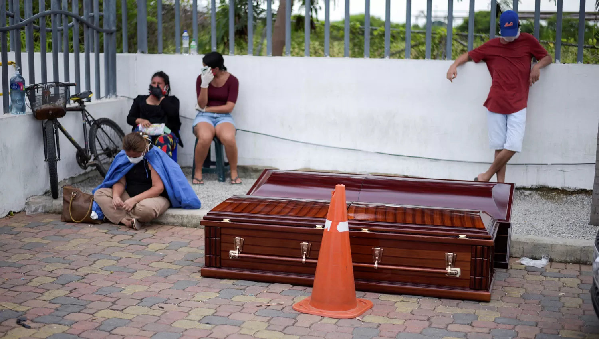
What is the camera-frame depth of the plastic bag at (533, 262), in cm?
545.3
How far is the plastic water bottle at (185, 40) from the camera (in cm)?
846.9
